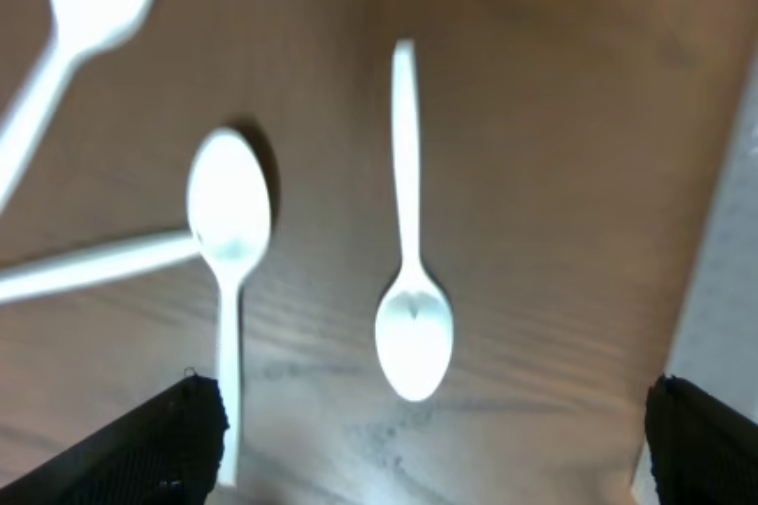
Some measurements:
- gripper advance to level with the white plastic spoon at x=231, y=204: 15.9 cm.
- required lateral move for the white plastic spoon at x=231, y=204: Left.
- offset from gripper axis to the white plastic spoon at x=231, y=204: Left: 8.8 cm; down: 4.0 cm.
